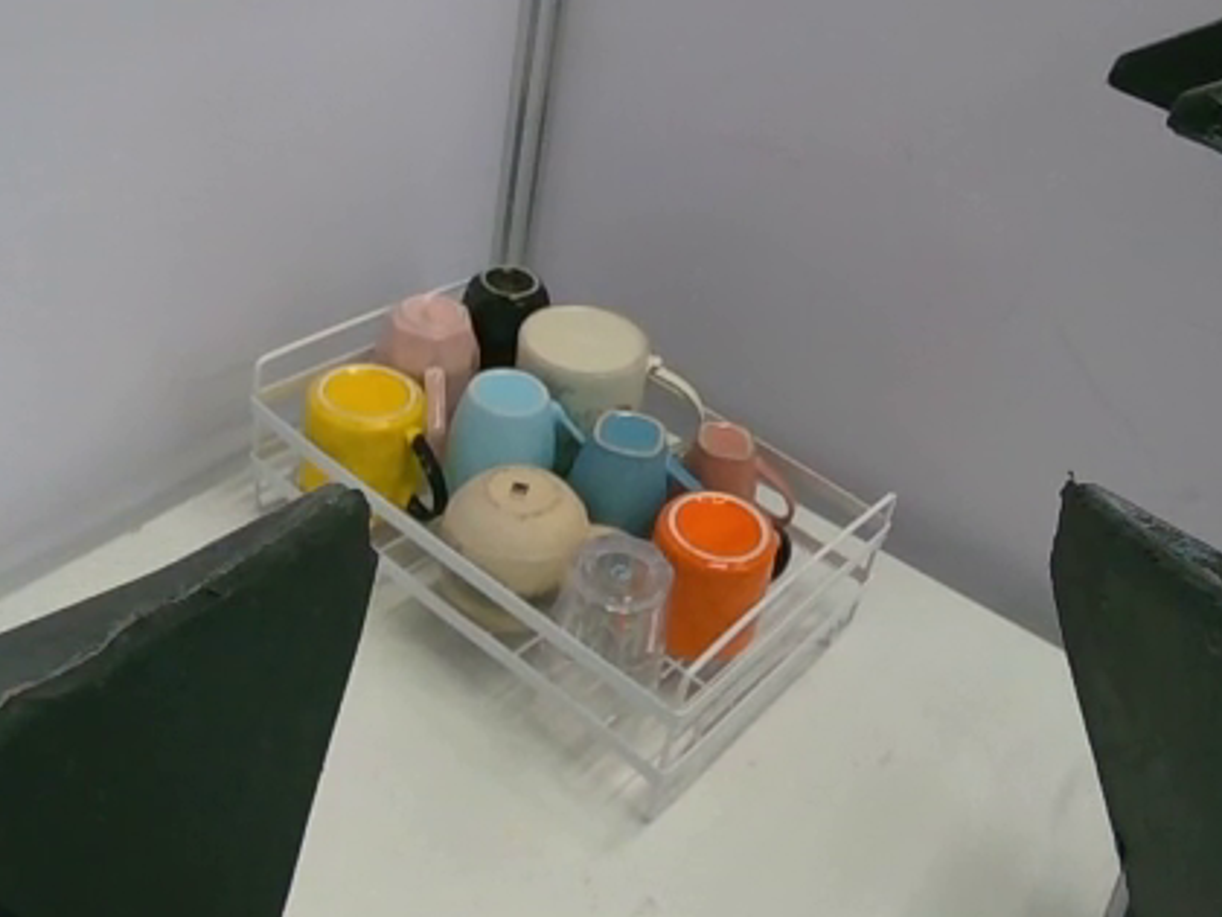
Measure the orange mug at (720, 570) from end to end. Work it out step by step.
True size ≈ 9.3 cm
Edge pixels: (712, 494), (727, 633)
Apparent size = √((727 − 712)² + (633 − 494)²) = 140 px
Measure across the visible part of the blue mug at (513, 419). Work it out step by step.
True size ≈ 8.2 cm
Edge pixels: (448, 436), (561, 408)
Apparent size = √((561 − 448)² + (436 − 408)²) = 116 px
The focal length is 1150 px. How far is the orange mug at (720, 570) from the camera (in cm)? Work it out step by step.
Depth = focal length × true size / apparent size = 1150 × 9.3 / 140 = 76.4 cm
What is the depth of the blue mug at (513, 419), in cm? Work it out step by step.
Depth = focal length × true size / apparent size = 1150 × 8.2 / 116 = 81.3 cm
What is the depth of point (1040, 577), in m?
0.960
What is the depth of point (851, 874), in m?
0.712
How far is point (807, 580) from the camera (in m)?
0.927
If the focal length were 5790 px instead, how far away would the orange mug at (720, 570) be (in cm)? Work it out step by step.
Depth = focal length × true size / apparent size = 5790 × 9.3 / 140 = 384.6 cm
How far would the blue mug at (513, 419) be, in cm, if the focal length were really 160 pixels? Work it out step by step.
Depth = focal length × true size / apparent size = 160 × 8.2 / 116 = 11.3 cm
